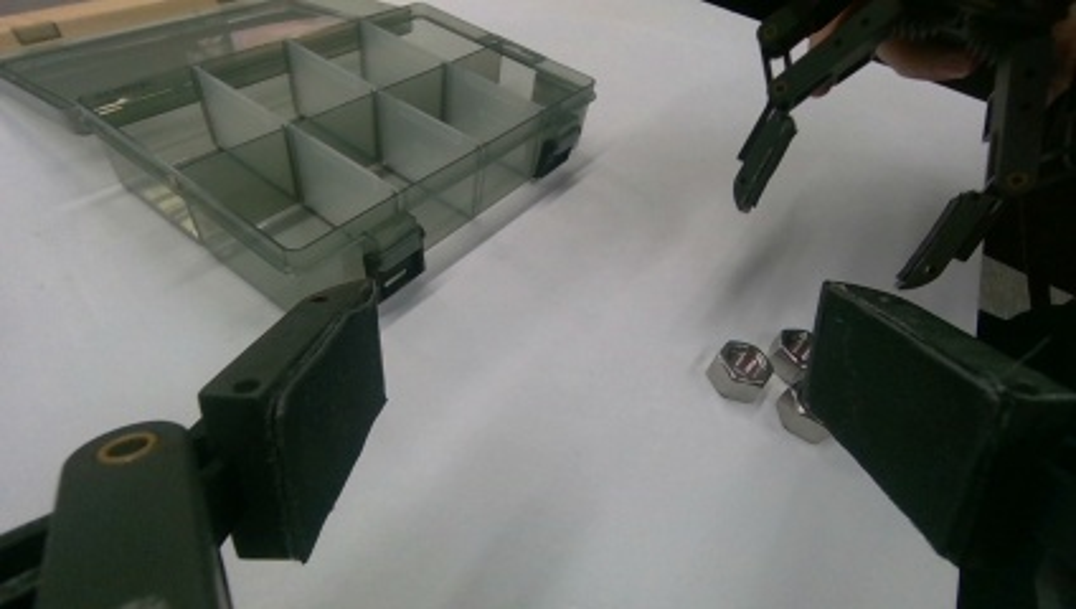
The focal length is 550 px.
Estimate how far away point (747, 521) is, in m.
0.179
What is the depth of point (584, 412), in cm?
19.8
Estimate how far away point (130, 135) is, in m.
0.234
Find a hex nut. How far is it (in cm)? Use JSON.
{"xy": [808, 435], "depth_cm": 20.3}
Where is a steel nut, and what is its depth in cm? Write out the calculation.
Location: (742, 369)
Edges: (726, 398), (752, 345)
Span in pixels = sqrt((752 - 726)^2 + (398 - 345)^2) = 59 px
Actual span ≈ 2.3 cm
Distance from the camera = focal length * actual span / span in pixels = 550 * 2.3 / 59 = 21.4 cm
